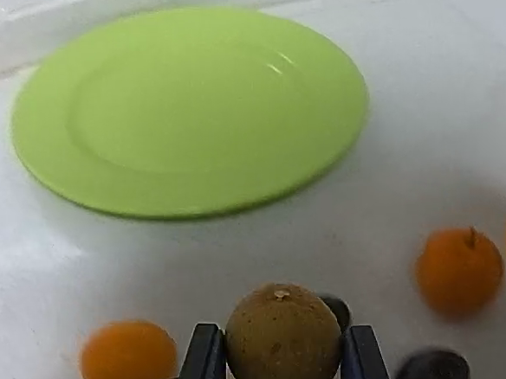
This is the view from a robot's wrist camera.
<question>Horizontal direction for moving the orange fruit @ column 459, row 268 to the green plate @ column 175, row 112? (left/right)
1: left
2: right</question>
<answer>1</answer>
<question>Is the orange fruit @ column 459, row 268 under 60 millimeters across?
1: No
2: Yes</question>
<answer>2</answer>
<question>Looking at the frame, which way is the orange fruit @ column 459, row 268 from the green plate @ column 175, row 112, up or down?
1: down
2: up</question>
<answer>1</answer>
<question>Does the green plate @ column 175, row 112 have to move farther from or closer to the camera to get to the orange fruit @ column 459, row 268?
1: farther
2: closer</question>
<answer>2</answer>
